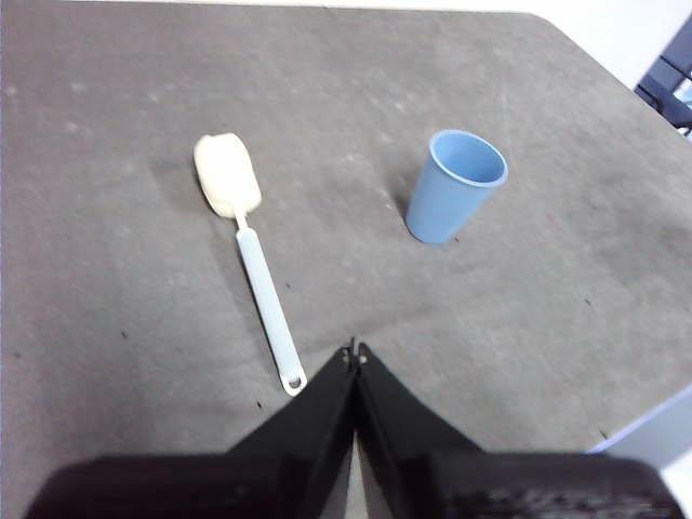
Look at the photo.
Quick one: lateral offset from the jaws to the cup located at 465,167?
Right by 11.5 centimetres.
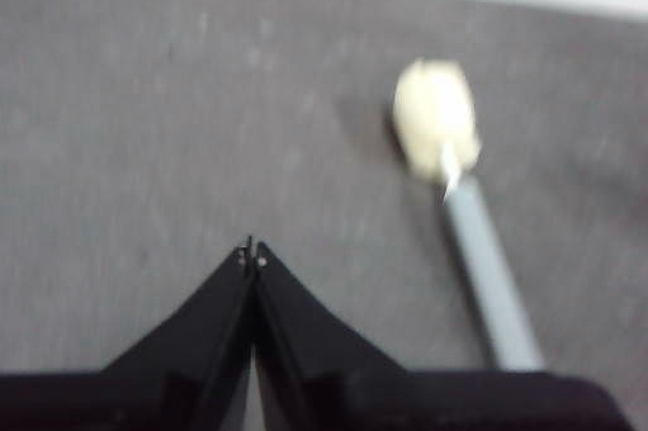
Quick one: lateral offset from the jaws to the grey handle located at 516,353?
Right by 12.3 centimetres.
